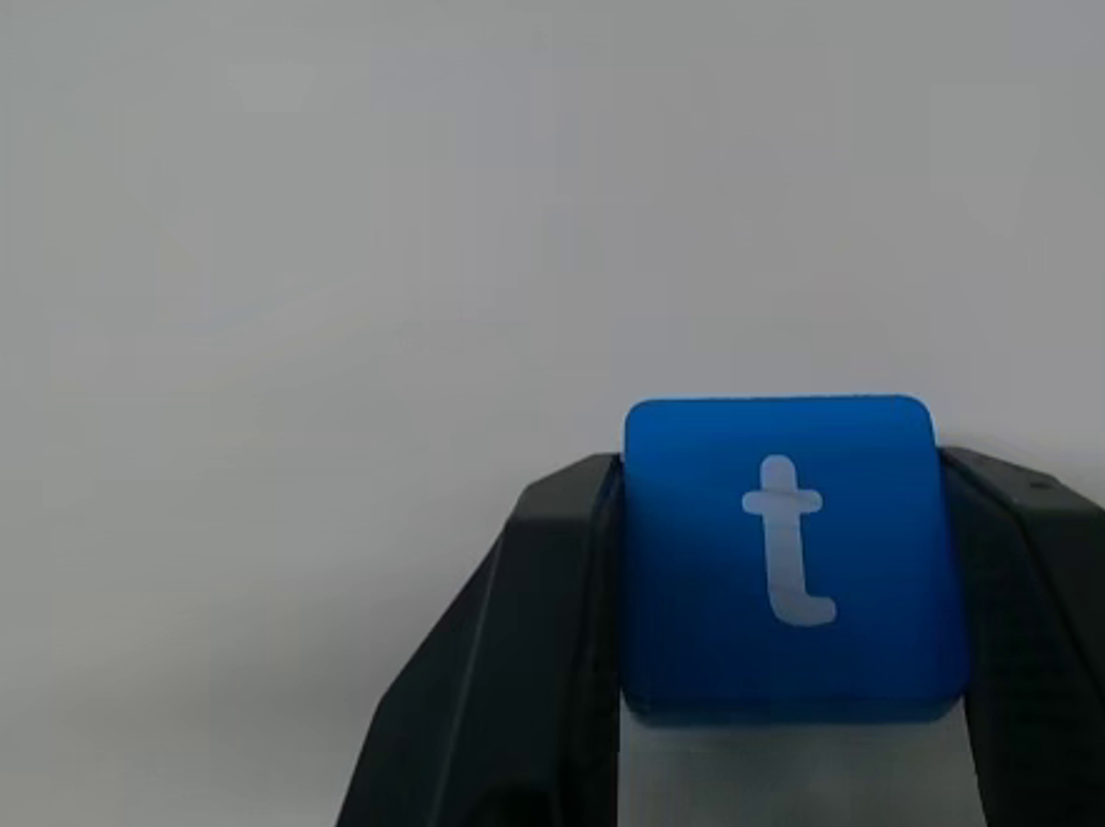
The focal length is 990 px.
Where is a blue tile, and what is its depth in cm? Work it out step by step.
Pixel: (793, 593)
Endpoints: (795, 401), (795, 718)
Apparent span = 718 - 401 = 317 px
True span ≈ 3.0 cm
Distance = focal length · true span / apparent span = 990 · 3.0 / 317 = 9.4 cm
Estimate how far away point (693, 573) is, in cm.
9.0
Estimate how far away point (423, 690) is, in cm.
6.5
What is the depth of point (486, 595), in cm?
7.0
